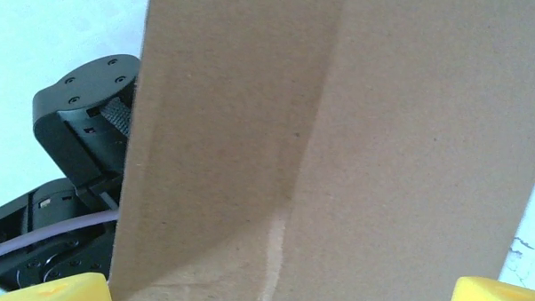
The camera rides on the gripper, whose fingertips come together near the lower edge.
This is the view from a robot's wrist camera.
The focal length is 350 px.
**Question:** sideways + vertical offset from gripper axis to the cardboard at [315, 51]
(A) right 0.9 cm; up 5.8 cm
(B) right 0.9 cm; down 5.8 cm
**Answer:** A

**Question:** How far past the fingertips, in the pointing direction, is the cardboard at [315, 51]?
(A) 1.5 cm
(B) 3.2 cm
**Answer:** B

